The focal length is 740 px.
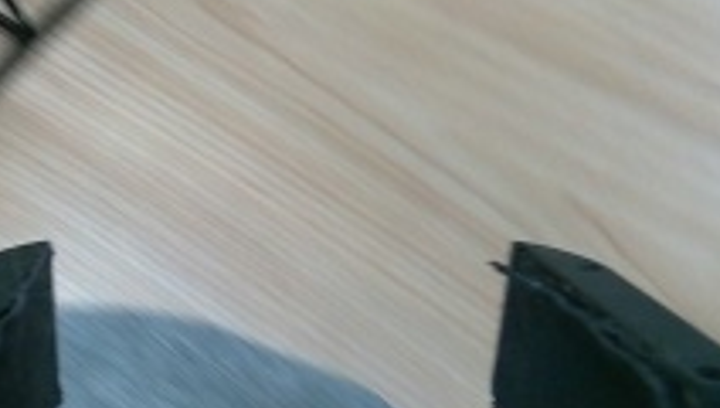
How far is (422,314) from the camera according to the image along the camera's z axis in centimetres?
18.4

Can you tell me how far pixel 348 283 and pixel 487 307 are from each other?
34mm

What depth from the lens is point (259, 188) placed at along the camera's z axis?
0.19 metres

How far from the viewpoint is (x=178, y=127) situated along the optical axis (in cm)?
19.2

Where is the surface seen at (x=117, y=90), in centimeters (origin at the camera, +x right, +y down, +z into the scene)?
(-6.5, -3.1, 19.3)

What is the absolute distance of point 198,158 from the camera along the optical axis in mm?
189

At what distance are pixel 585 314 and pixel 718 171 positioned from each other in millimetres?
154

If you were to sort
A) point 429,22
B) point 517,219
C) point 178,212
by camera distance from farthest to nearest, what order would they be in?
point 429,22 → point 517,219 → point 178,212

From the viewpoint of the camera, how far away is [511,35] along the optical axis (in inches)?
8.99

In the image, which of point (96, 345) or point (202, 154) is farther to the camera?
point (202, 154)

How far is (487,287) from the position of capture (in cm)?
19.1

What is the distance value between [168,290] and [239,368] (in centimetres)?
2.6

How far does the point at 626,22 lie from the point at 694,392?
0.615 feet

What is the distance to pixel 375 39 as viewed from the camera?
218mm

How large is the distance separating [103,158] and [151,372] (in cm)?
5.8

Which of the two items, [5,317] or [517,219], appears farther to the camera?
[517,219]

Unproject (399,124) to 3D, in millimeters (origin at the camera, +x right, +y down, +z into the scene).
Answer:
(10, -21, 207)

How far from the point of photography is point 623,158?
21.7 cm

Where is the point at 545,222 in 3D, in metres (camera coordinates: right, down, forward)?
(0.046, 0.005, 0.203)

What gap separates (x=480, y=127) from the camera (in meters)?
0.21

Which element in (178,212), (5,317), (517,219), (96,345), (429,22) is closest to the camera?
(5,317)

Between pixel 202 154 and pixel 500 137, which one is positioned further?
pixel 500 137

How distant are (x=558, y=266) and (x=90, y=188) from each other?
12.4 centimetres
